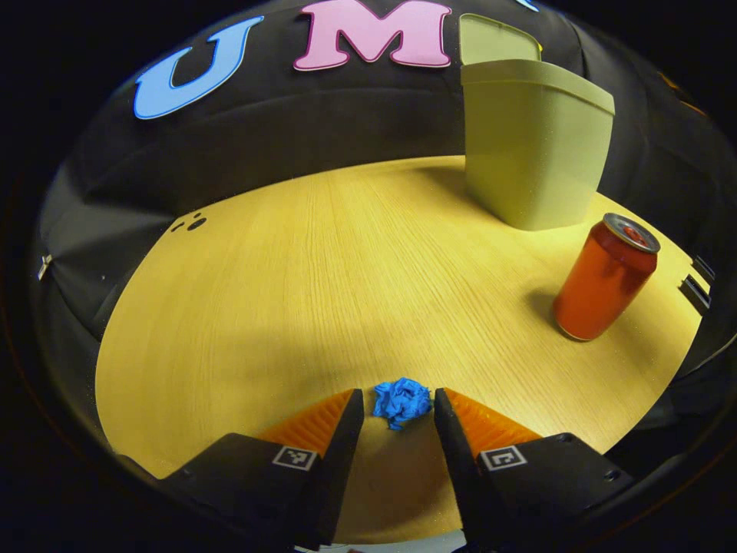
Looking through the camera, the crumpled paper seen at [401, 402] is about 5.1 inches away.
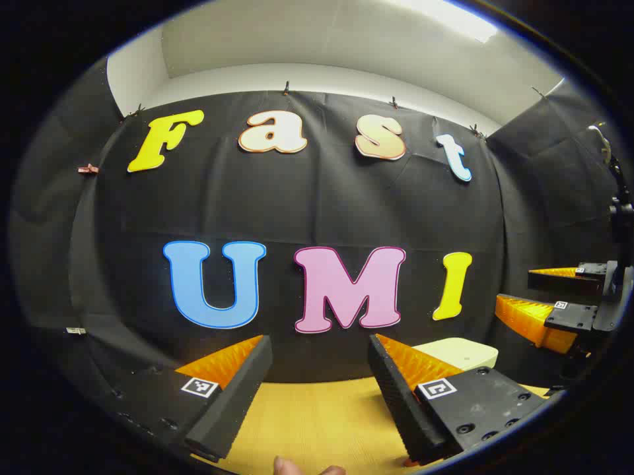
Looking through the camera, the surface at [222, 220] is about 22.9 inches away.
